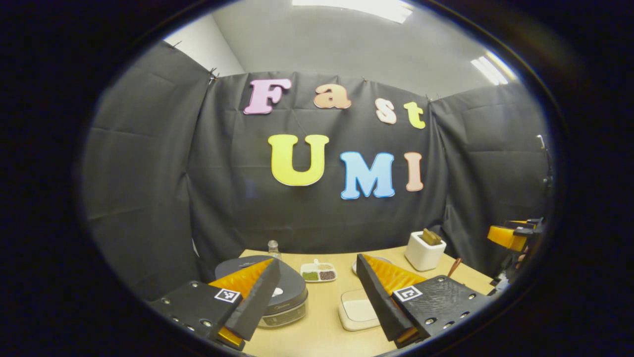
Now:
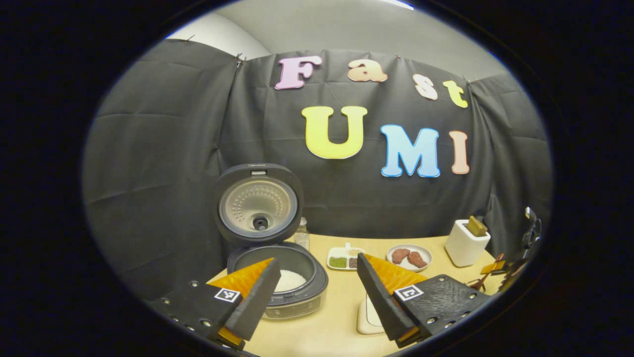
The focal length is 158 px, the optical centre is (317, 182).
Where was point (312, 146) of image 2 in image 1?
[277, 174]
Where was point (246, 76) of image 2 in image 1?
[217, 96]
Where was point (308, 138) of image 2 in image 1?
[274, 166]
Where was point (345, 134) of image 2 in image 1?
[308, 162]
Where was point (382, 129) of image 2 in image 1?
[342, 156]
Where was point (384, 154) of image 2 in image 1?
[343, 179]
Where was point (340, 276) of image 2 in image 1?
[315, 288]
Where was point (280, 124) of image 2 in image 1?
[247, 150]
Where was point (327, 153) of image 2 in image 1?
[291, 181]
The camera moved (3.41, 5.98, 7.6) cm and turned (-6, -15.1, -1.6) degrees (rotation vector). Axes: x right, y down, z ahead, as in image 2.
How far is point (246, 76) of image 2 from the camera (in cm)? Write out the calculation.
Same point in image 1: (217, 96)
Lens distortion: too large to triangulate
Depth ~ 77.1 cm
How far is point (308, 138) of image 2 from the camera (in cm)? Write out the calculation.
Same point in image 1: (274, 166)
Lens distortion: too large to triangulate
Depth ~ 79.4 cm
